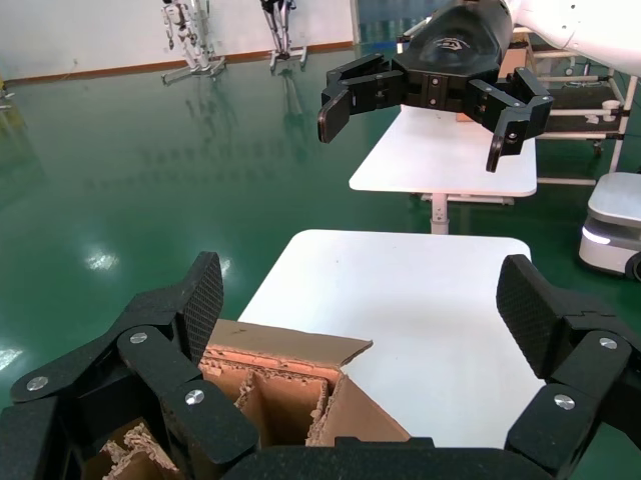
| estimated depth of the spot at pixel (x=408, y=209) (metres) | 2.83 |
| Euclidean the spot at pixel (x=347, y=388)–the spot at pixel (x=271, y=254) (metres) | 2.14 |
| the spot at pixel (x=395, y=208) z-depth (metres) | 2.86 |
